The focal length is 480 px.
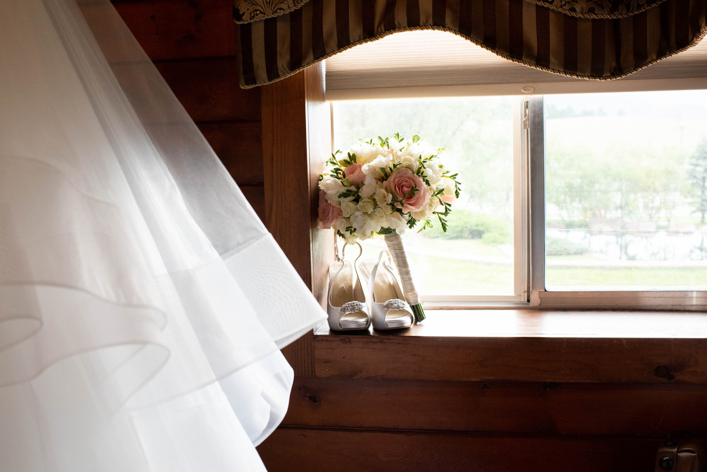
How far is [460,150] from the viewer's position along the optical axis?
1378 mm

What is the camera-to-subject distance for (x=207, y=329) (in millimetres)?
531

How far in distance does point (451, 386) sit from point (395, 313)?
0.73 ft

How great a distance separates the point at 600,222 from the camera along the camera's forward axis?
1352mm

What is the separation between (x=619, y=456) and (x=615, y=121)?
2.84 ft

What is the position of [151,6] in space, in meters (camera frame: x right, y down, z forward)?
(-0.50, -0.56, 1.18)

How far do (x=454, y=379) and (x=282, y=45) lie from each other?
2.85ft

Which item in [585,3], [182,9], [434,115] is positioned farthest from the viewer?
[434,115]

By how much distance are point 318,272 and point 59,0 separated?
31.2 inches

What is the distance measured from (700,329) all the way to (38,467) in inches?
51.6

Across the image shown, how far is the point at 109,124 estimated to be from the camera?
55 cm

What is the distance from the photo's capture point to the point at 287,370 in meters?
0.70

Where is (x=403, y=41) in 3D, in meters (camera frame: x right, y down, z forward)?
(0.13, -0.50, 1.24)

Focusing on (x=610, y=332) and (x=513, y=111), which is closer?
(x=610, y=332)

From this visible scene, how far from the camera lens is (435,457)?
118cm

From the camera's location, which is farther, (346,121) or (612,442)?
(346,121)

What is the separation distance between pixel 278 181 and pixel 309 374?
1.56ft

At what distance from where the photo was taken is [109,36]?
64 cm

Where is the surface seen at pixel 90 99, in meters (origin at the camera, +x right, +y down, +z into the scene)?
(-0.30, -0.16, 0.55)

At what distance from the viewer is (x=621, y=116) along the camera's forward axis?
4.31ft

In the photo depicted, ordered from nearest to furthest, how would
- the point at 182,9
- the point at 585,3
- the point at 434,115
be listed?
the point at 585,3, the point at 182,9, the point at 434,115

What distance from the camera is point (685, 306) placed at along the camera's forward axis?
4.27 ft

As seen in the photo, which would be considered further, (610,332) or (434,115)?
(434,115)
